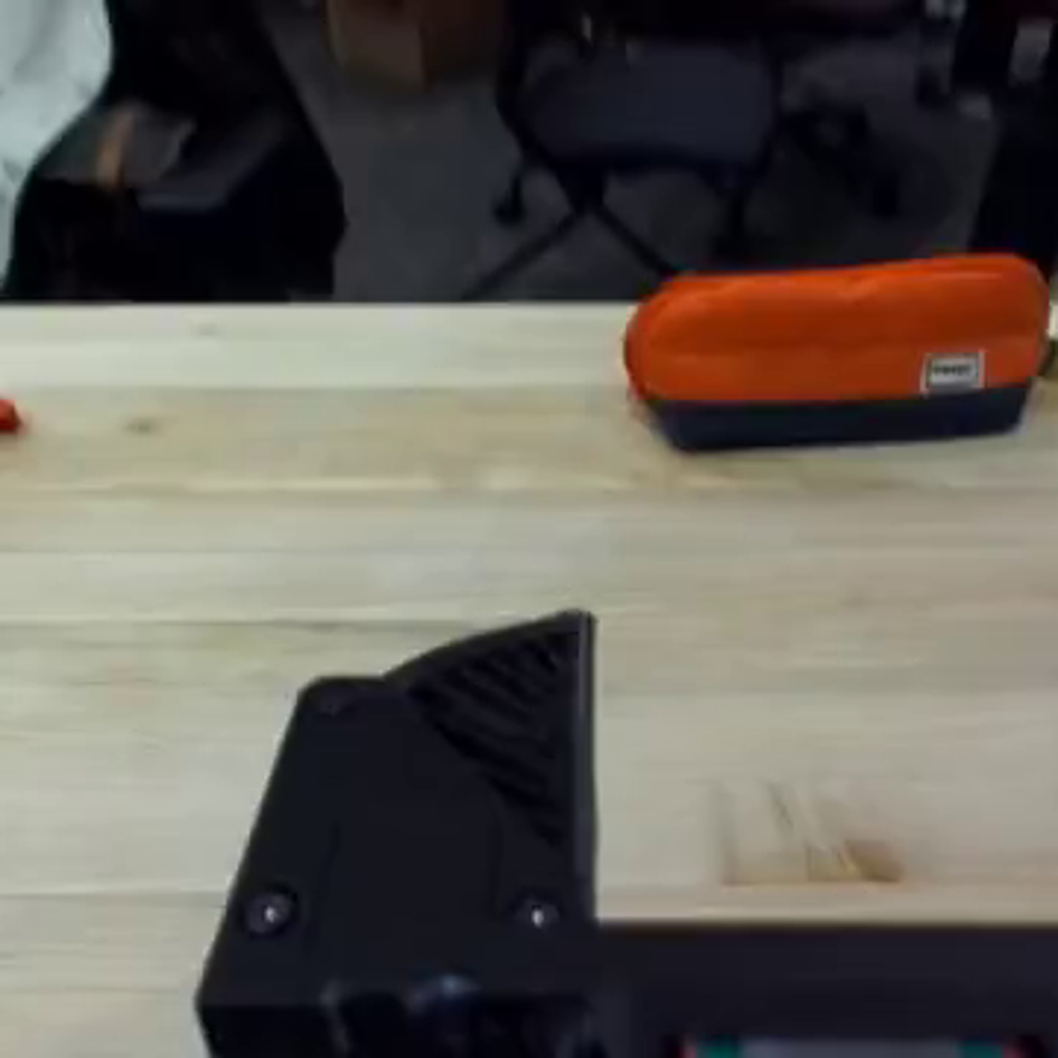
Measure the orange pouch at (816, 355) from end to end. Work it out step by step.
Real size ≈ 23.4 cm
Endpoints: (628, 370), (1047, 338)
Size in pixels = sqrt((1047 - 628)^2 + (370 - 338)^2) = 420 px
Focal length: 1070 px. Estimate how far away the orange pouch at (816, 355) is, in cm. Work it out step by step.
Distance = focal length * real size / size in pixels = 1070 * 23.4 / 420 = 59.6 cm
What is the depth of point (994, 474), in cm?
59.5
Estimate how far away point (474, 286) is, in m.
2.217
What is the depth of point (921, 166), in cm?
239.4
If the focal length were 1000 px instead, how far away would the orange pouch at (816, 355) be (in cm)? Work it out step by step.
Distance = focal length * real size / size in pixels = 1000 * 23.4 / 420 = 55.7 cm
